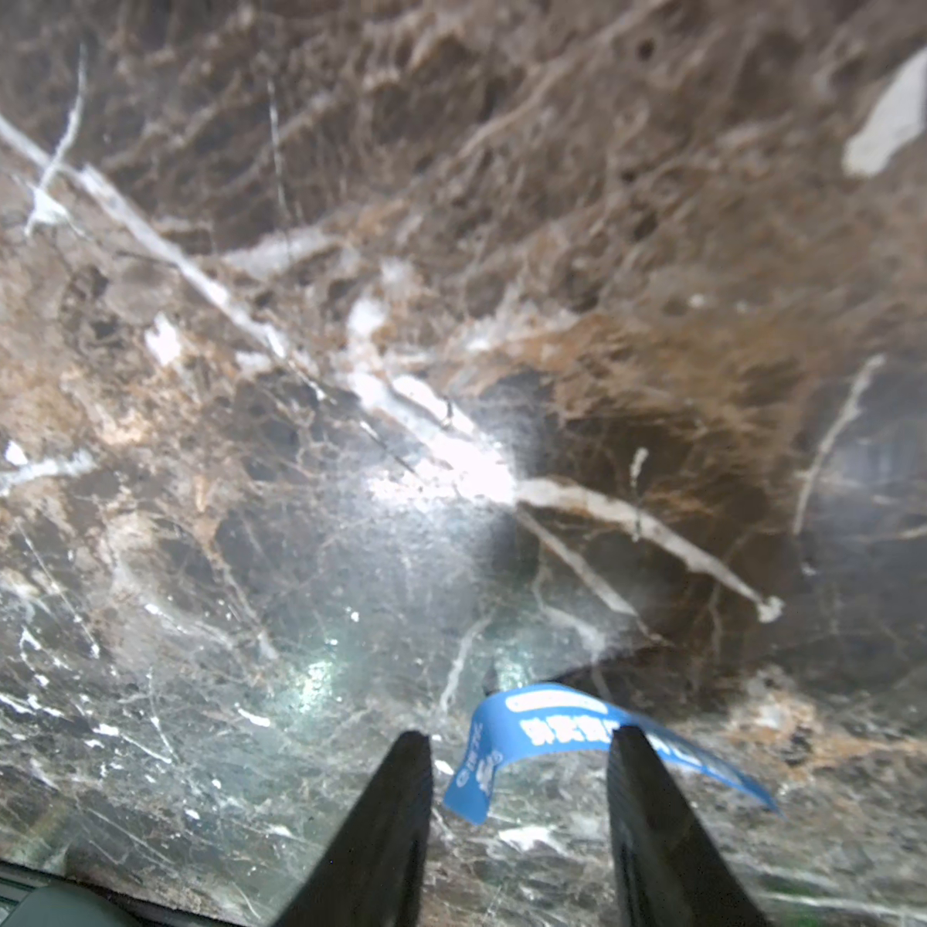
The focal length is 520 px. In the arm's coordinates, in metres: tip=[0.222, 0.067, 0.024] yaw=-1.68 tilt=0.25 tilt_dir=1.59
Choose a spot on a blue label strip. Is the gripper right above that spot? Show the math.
Blue label strip: at (539, 719)
Spot straight below the gripper: (542, 676)
Offset right in the picture ≈ 0.000 m
Offset up in the picture ≈ -0.013 m
Picture right, in the arm's axes = (cos(yaw), sin(yaw)) = (cos(-1.68), sin(-1.68)) = (-0.109, -0.994)
Picture up, in the arm's axes = (-sin(yaw), cos(yaw)) = (0.994, -0.109)
Move = offset right * picture right + offset up * picture up = 0.000 * (-0.109, -0.994) + (-0.013) * (0.994, -0.109) = (-0.013, 0.001) m
Goal = tip + move = (0.222, 0.067) + (-0.013, 0.001) = (0.209, 0.068) m
Length of the move = sqrt((-0.013)^2 + 0.001^2) = 0.013 m
Lined up (within 0.02 m)? 0.013 < 0.02, so yes
